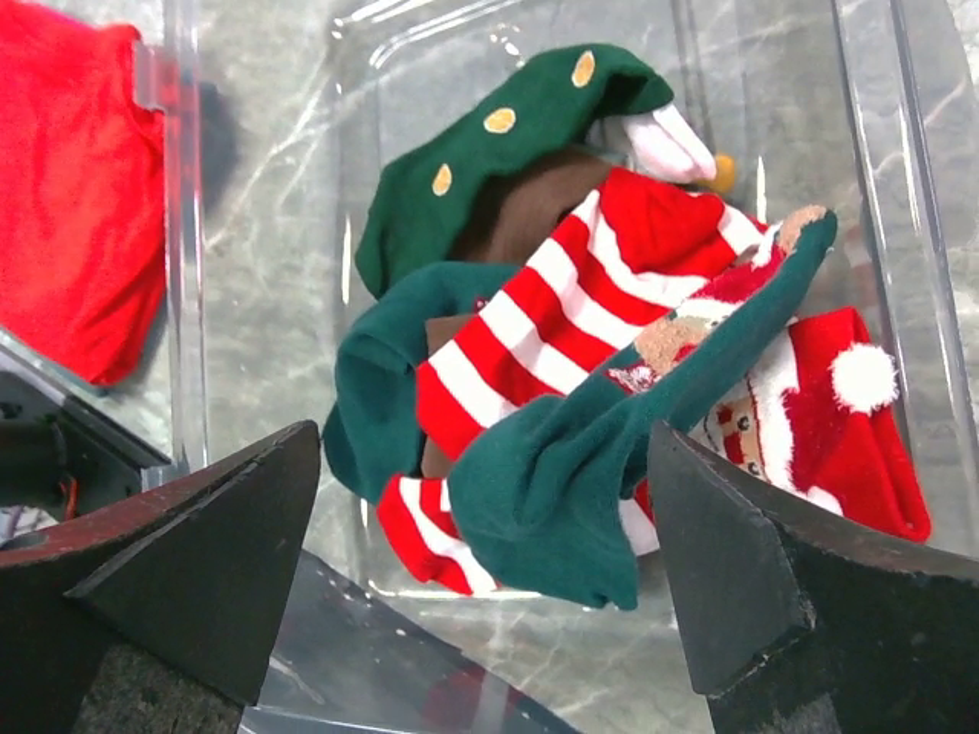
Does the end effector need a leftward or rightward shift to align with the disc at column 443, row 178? I can't answer that: there isn't a disc in the photo.
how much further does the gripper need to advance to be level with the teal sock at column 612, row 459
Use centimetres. Roughly 1.5 cm ahead of the tips.
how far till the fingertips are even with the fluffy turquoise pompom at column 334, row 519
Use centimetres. I can't tell, because I don't see any fluffy turquoise pompom.
